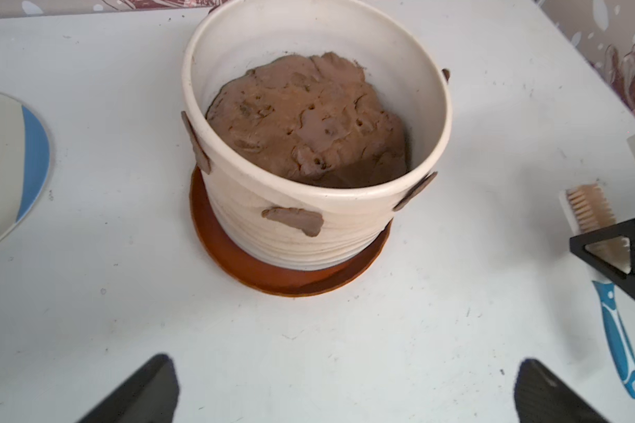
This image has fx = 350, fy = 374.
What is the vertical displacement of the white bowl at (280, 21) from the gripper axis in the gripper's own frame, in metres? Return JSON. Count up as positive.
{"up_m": 0.060}

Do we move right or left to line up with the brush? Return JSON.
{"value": "right"}

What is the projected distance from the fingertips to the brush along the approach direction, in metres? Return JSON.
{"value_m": 0.254}

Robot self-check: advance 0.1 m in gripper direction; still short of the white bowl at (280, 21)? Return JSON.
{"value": true}

